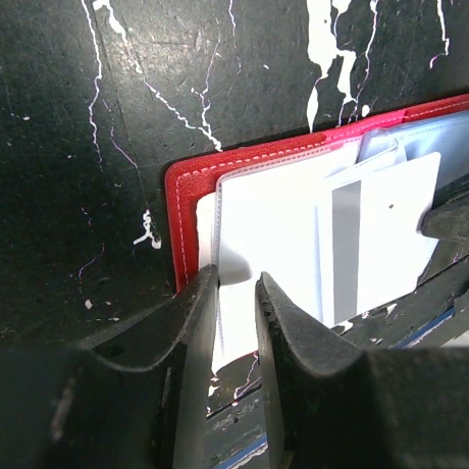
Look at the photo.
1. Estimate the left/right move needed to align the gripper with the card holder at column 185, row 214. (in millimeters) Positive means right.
-15
